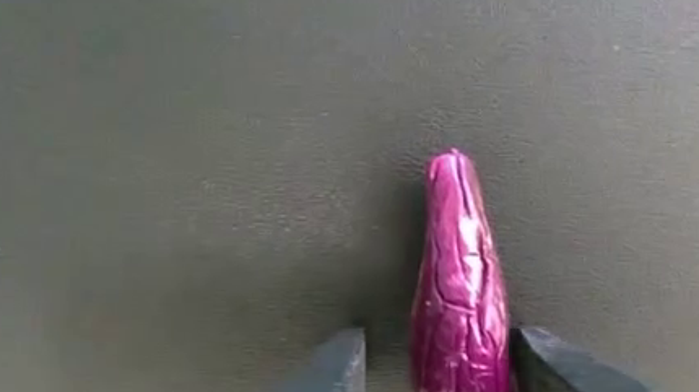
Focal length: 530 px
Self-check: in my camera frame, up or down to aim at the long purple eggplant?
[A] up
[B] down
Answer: [A]
